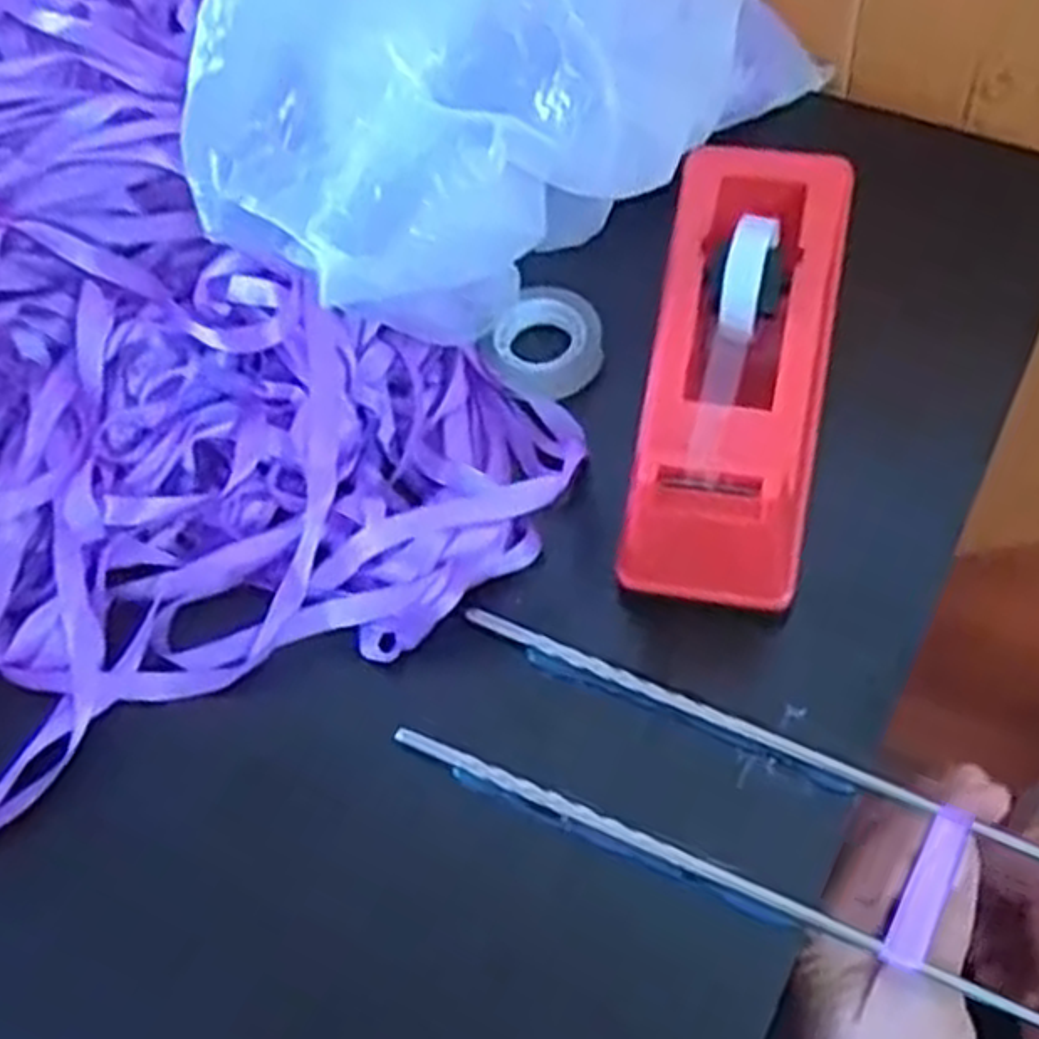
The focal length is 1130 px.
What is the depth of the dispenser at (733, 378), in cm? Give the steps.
Edges: (768, 150), (700, 603)
Physical size ≈ 16.0 cm
Size in the image = √((768 - 700)² + (603 - 150)²) = 458 px
Distance = focal length · physical size / size in the image = 1130 · 16.0 / 458 = 39.5 cm
